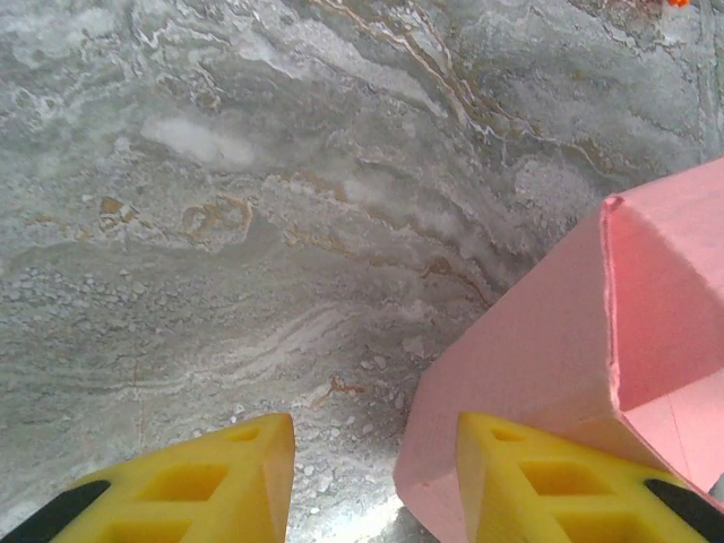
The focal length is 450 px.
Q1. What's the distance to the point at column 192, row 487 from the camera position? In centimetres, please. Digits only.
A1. 7.2

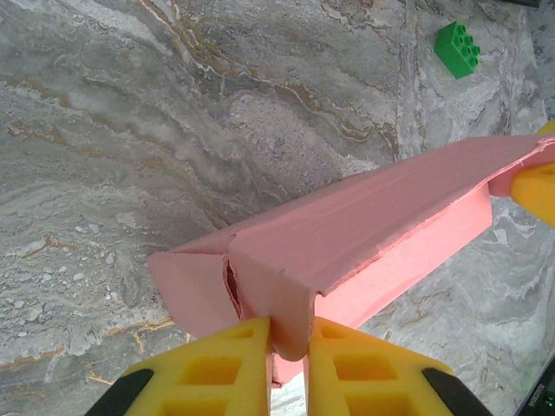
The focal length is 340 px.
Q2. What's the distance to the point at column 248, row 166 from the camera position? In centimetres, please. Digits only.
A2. 21.9

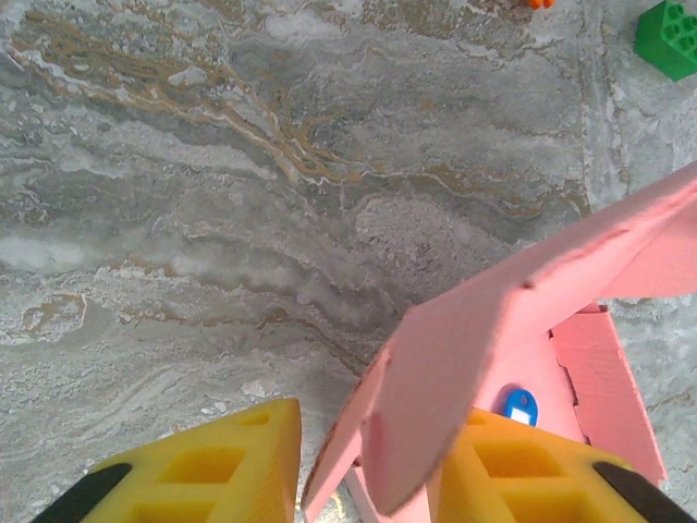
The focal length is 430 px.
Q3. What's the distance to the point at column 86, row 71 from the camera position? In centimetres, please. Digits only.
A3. 17.5

